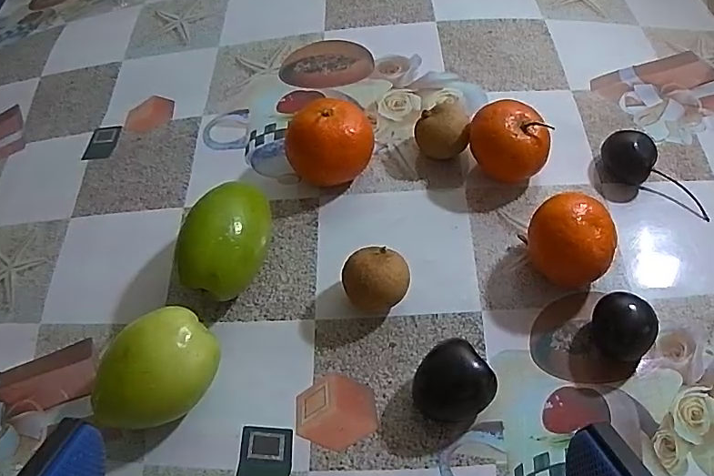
need width of the large green fruit @ (222, 244)
Use a full sentence.
Answer:
A grasp on the large green fruit @ (222, 244) requires a jaw opening of about 3.5 centimeters.
what is distance of the large green fruit @ (222, 244) to the camera
Use a full sentence.
Answer:
The camera sees the large green fruit @ (222, 244) at a depth of 21.2 centimeters.
